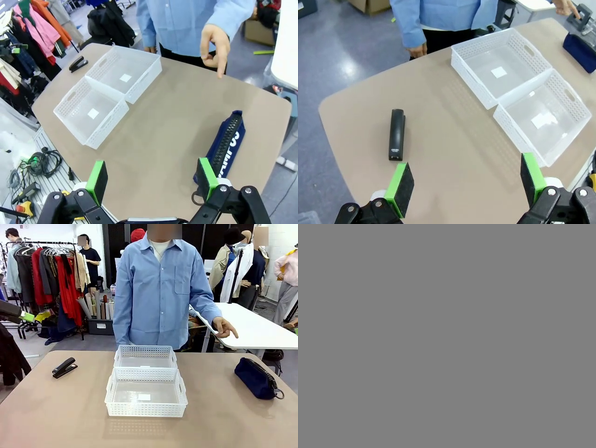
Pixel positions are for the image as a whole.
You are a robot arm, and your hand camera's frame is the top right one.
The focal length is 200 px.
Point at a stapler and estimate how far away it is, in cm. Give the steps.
Location: (396, 134)
Opposite edges: (395, 161), (398, 109)
Apparent size = √((398 − 395)² + (161 − 109)²) = 52 px
Physical size ≈ 12.1 cm
Depth = focal length × physical size ÷ apparent size = 200 × 12.1 ÷ 52 = 46.5 cm
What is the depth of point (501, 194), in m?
0.455
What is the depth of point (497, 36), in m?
0.660
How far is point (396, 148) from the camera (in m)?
0.428
